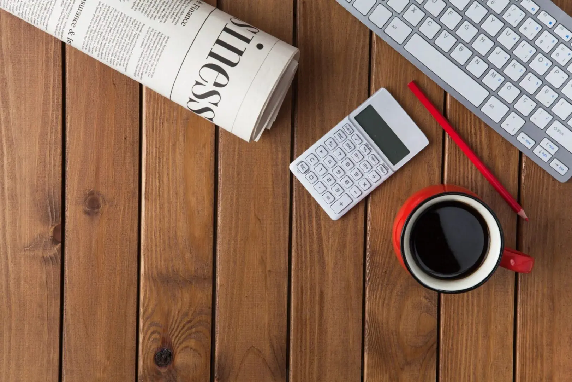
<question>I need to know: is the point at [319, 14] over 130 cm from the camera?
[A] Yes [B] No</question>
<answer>[B]</answer>
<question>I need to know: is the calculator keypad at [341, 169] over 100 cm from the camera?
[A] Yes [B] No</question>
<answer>[B]</answer>
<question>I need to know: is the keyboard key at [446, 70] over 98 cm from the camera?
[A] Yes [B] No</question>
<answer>[B]</answer>
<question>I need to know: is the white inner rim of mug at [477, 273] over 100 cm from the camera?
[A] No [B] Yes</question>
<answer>[A]</answer>
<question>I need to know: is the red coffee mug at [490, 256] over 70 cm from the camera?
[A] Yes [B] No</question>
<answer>[B]</answer>
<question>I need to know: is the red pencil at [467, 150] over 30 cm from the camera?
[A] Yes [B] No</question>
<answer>[A]</answer>
